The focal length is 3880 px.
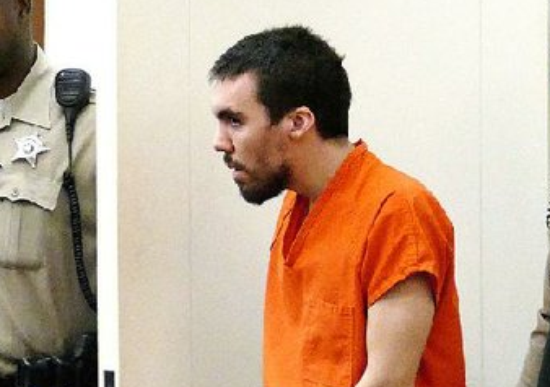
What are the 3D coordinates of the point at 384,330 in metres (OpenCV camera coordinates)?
(0.18, 0.22, 6.32)

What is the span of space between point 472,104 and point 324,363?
1312 millimetres

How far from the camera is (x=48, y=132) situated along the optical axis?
7212mm

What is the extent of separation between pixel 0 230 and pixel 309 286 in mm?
812

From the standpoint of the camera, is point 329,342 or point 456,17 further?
point 456,17

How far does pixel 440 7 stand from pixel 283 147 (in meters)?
1.13

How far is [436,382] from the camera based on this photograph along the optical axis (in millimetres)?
6564

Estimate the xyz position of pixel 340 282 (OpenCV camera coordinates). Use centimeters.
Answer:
(11, 15, 642)

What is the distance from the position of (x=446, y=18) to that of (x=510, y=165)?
0.36 m

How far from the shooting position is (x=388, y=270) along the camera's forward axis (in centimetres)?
635

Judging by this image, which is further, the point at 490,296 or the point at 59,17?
the point at 59,17

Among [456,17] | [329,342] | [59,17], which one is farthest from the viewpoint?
[59,17]

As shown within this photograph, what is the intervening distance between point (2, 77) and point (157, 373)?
0.76 metres

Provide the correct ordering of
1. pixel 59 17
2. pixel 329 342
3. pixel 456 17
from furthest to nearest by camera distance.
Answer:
pixel 59 17 > pixel 456 17 > pixel 329 342

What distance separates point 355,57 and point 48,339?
83 centimetres

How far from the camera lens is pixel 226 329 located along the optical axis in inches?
280

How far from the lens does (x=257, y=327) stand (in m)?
7.23

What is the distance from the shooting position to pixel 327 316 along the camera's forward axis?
6436mm

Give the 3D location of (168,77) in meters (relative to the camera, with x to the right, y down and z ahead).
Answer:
(-0.19, -0.21, 6.87)

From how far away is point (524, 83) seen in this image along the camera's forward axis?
25.5ft

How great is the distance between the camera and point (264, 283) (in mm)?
7256

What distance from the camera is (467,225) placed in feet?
25.0

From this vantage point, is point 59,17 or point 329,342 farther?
point 59,17
